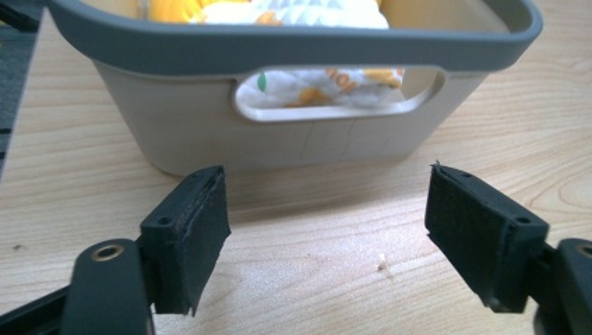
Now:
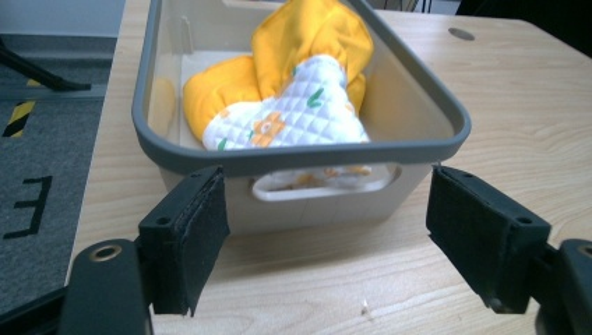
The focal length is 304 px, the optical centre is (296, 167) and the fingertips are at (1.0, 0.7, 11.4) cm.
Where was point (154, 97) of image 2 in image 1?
out of view
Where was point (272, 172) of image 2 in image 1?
[263, 71]
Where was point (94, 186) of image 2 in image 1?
[29, 111]
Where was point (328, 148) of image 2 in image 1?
[343, 32]
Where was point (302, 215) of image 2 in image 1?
[304, 148]
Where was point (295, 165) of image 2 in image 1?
[294, 60]
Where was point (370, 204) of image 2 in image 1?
[392, 135]
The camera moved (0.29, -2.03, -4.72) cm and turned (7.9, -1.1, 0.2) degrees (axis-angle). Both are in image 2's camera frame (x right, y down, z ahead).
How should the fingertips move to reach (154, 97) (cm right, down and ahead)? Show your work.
Same point in image 1: out of view, so can't triangulate
Estimated depth ≈ 17.7 cm
Right of the camera = (x - centre x) · depth / focal length = (154 - 296) · 17.7 / 304 = -8.3 cm
Down from the camera = (y - centre y) · depth / focal length = (97 - 167) · 17.7 / 304 = -4.1 cm
From the fingertips = (right, down, depth) - fingertips = (-8.3, -4.1, 17.7) - (1.0, 0.7, 11.4) = (-9.3, -4.8, 6.3) cm
Between the fingers? no
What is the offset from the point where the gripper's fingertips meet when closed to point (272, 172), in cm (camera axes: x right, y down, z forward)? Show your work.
Same point in image 1: (263, 71)
Lens distortion: small
With the camera's turn undone = (263, 71) rotated by (-7.9, 1.1, -0.2) degrees = (270, 116)
Disparity in y = 116 - 172 = -56 px
Pixels from centre = 116 - 167 = -51 px
Depth = (focal length · move down - pixels from centre · move ahead) / disparity = (304 · (-2.03) - (-51) · (-4.72)) / (-56) = (-617.12 - 240.72) / (-56) = -857.84 / (-56) = 15.3 cm
Right of the camera = (x - centre x) · depth / focal length = (272 - 296) · 15.3 / 304 = -1.2 cm
Down from the camera = (y - centre y) · depth / focal length = (172 - 167) · 15.3 / 304 = 0.3 cm
From the fingertips = (right, down, depth) - fingertips = (-1.2, 0.3, 15.3) - (1.0, 0.7, 11.4) = (-2.2, -0.4, 3.9) cm
Between the fingers? no
